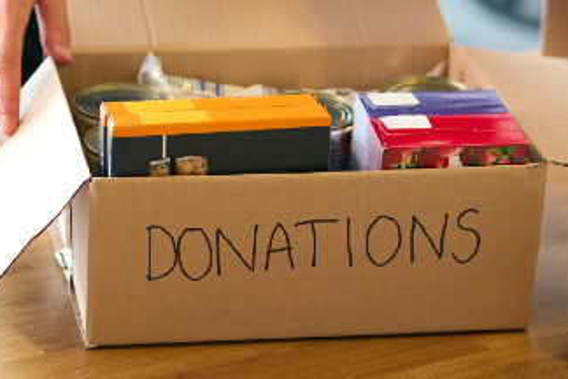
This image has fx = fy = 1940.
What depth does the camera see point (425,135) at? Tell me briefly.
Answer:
Depth: 1.3 meters.
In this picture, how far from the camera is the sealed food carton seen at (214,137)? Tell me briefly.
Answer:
That's 1.3 meters.
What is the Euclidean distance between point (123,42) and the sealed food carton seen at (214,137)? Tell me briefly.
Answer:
Somewhere around 0.3 meters.
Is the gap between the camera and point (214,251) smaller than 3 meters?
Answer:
yep
